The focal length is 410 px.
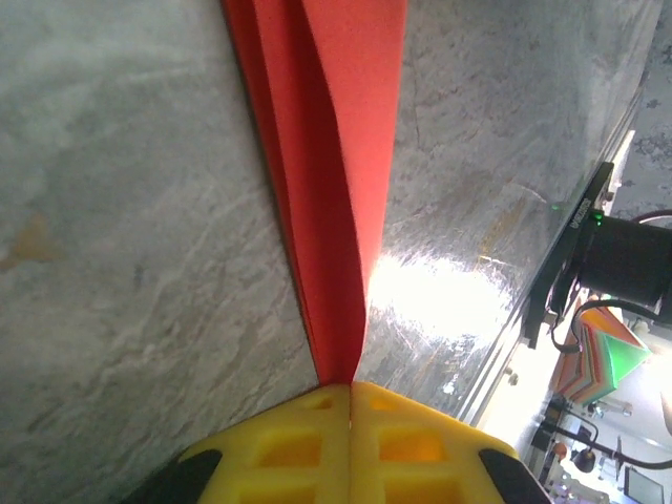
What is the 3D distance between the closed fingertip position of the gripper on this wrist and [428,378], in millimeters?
67

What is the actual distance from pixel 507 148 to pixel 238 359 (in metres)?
0.122

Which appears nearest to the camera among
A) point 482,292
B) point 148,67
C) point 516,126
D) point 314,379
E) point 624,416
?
point 148,67

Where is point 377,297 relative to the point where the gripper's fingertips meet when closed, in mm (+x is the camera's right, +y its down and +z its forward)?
(7, -24, 7)

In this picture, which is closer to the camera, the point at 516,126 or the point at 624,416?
the point at 516,126

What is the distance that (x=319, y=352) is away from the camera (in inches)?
3.29

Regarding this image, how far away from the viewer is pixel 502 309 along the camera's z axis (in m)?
0.218

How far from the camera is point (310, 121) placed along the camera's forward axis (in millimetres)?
63

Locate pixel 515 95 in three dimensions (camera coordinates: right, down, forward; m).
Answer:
(0.058, -0.053, 0.136)

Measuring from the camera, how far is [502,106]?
12.9cm

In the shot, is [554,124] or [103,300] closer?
[103,300]

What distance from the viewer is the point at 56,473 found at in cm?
4.8

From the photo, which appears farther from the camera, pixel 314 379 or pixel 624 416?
pixel 624 416

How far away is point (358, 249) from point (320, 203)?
13 millimetres

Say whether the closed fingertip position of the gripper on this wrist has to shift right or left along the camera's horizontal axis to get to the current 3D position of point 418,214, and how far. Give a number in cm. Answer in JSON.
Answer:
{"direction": "right", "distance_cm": 1.8}

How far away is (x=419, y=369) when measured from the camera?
139 mm

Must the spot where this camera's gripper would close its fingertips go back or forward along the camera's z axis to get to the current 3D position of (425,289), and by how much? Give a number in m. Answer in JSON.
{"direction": "forward", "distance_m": 0.030}

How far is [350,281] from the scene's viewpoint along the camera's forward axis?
81 mm

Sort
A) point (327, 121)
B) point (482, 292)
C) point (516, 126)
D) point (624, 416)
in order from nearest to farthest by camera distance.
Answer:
point (327, 121) → point (516, 126) → point (482, 292) → point (624, 416)

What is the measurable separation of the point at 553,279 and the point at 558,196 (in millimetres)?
61

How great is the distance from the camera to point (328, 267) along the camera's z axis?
7.6 cm

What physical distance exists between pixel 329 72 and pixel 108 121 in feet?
0.110

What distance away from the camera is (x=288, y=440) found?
71 millimetres

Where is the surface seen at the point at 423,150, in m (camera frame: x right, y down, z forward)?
(0.019, -0.024, 0.096)

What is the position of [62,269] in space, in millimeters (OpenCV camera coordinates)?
(-29, 2, 42)

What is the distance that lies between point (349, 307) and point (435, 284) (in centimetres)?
5.3

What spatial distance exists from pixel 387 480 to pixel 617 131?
0.468m
